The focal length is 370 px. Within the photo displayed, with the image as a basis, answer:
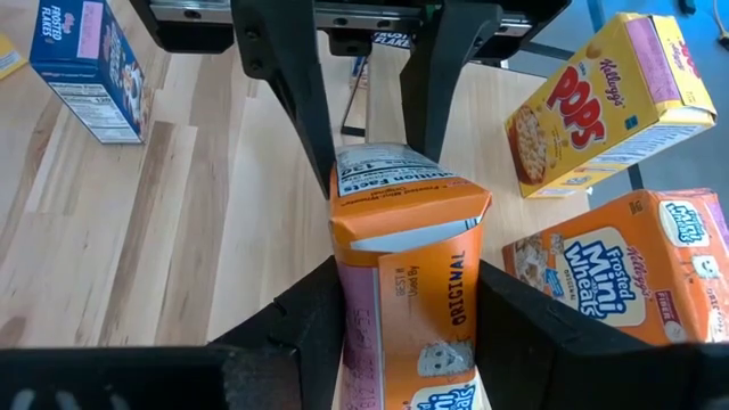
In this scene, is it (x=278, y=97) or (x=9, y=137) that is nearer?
(x=278, y=97)

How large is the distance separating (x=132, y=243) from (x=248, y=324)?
1.161ft

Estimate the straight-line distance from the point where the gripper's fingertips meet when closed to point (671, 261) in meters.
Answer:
0.131

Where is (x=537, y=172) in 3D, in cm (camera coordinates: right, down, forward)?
(12.7, -2.5, 28.1)

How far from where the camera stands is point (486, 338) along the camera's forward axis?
0.278ft

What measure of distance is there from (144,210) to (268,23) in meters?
0.308

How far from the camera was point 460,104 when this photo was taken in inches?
12.42

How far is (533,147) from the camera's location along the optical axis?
283 millimetres

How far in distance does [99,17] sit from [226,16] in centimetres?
21.6

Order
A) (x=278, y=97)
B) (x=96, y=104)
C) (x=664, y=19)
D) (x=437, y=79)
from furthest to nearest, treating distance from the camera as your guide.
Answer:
(x=96, y=104)
(x=664, y=19)
(x=278, y=97)
(x=437, y=79)

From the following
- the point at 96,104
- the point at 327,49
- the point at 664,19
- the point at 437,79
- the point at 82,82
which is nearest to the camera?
the point at 437,79

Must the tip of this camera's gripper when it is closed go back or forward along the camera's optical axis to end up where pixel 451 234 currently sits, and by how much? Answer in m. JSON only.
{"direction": "back", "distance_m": 0.029}

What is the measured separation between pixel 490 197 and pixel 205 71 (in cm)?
44.1

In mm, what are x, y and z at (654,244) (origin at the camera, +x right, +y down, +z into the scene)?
(130, 18, 167)

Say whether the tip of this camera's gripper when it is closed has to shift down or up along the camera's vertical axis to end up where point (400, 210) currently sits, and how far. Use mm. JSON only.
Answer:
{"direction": "up", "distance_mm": 17}

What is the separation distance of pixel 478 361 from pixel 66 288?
1.257 feet

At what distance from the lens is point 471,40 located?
151 mm

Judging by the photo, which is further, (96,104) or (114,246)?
(114,246)

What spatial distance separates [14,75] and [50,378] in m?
0.500

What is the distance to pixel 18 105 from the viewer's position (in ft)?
1.204

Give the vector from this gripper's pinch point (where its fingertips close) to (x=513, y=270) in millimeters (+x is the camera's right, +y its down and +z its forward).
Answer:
(91, 28, 155)

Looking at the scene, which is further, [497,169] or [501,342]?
[497,169]

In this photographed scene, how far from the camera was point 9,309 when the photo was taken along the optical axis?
31.2cm

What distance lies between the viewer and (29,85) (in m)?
0.376

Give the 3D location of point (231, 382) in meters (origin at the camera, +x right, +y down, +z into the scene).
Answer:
(-0.014, 0.018, 0.038)

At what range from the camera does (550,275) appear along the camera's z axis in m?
0.227

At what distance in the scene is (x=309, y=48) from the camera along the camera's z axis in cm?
13.8
